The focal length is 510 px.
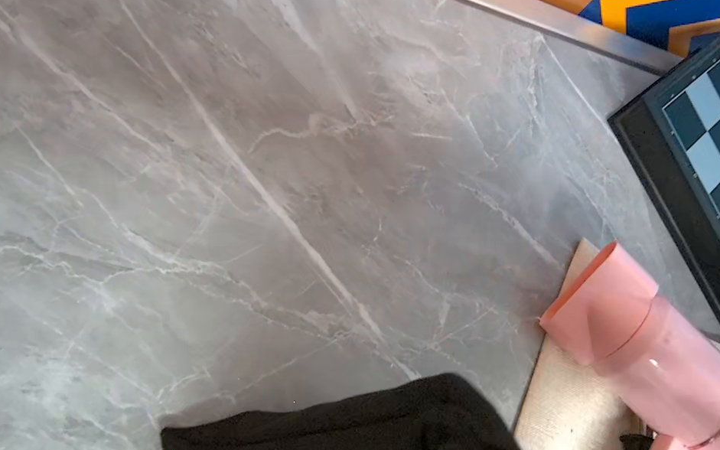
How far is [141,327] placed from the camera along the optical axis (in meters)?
0.263

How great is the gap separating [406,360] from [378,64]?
0.553 ft

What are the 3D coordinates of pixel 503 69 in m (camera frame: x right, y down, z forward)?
(0.103, -0.103, 0.361)

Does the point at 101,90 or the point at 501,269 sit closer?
the point at 101,90

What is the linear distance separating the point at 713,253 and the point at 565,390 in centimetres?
16.8

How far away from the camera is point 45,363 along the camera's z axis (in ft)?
0.824

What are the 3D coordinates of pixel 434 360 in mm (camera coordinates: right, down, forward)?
(44, 74, 295)

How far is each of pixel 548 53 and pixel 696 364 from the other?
0.771 feet

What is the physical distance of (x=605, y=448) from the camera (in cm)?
30.7

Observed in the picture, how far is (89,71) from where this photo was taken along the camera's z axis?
286 mm

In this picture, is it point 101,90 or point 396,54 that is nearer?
point 101,90

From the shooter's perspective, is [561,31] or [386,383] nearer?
[386,383]

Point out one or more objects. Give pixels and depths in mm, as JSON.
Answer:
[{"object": "pink dryer", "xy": [670, 373], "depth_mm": 260}, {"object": "flat beige bag", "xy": [575, 412], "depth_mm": 306}]

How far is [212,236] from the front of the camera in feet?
0.922

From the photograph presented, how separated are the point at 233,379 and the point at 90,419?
5.6 centimetres

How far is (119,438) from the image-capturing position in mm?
250

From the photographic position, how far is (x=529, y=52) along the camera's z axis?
0.371m

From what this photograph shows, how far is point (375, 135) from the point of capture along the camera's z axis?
31.9 centimetres
